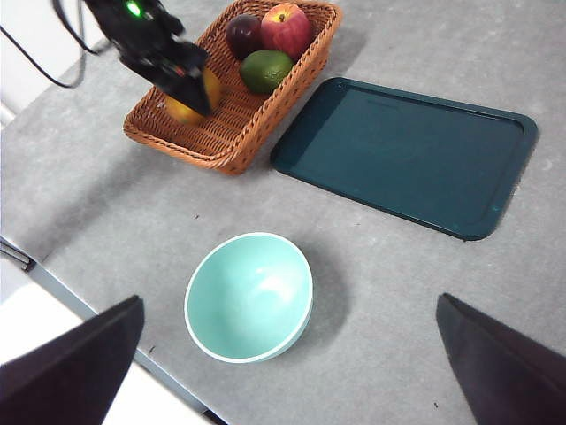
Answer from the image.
By how much, and which way, is the bowl at (248, 297) off to the side of the gripper? A rough figure will do. Spell it out. -> left by forty-three millimetres
Is the dark flat tray at (408, 154) rightward of where the gripper currently is? -> yes
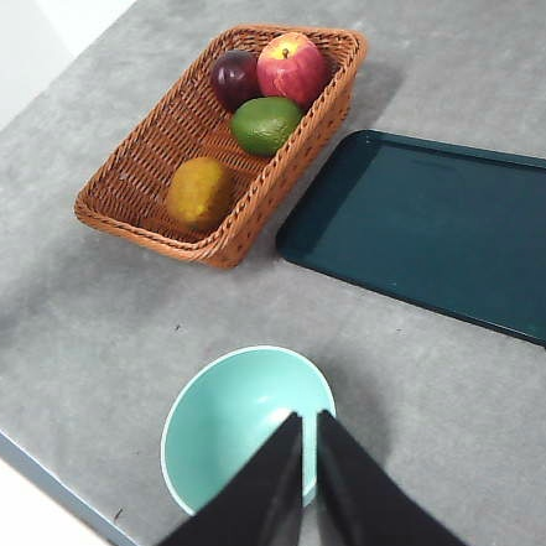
By how much, and which way, is the bowl at (237, 427) off to the side of the gripper? A rough figure will do. Spell it out. -> left by fifty-two millimetres
Is the green fruit at (266, 124) rightward of where the gripper currently is? -> no
